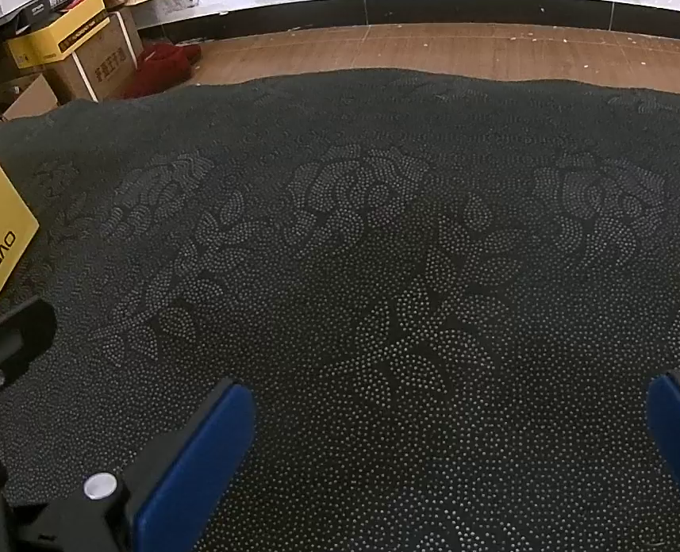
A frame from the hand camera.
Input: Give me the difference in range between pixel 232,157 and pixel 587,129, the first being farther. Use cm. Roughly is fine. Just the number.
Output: 5
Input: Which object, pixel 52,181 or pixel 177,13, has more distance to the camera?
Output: pixel 177,13
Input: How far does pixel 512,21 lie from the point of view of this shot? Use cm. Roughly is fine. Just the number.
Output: 129
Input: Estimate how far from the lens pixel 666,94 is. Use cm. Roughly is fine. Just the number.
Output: 33
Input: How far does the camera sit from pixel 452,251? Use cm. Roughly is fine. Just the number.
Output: 27
